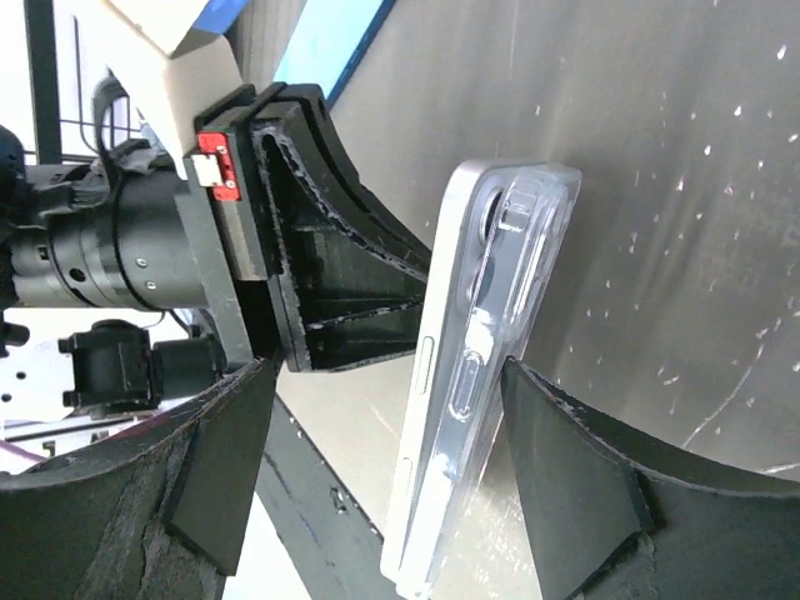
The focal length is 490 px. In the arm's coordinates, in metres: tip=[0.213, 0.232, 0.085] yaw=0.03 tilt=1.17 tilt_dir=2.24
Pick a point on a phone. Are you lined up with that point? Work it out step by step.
Phone: at (431, 425)
Going straight down, the gripper lands at: (543, 351)
Gap right in the picture ~ 0.011 m (measured parallel to the ground, though from here the point appears left of the landing spot)
Gap up in the picture ~ -0.015 m
Picture right, in the arm's axes = (cos(yaw), sin(yaw)) = (cos(0.03), sin(0.03)) = (1.000, 0.030)
Picture up, in the arm's axes = (-sin(yaw), cos(yaw)) = (-0.030, 1.000)
Move = gap right * picture right + gap up * picture up = 0.011 * (1.000, 0.030) + (-0.015) * (-0.030, 1.000) = (0.011, -0.015) m
New position = tip + move = (0.213, 0.232) + (0.011, -0.015) = (0.224, 0.217) m
Distance to move = sqrt(0.011**2 + (-0.015)**2) = 0.019 m
Lined up (within 0.02 m)? 0.019 < 0.02, so yes
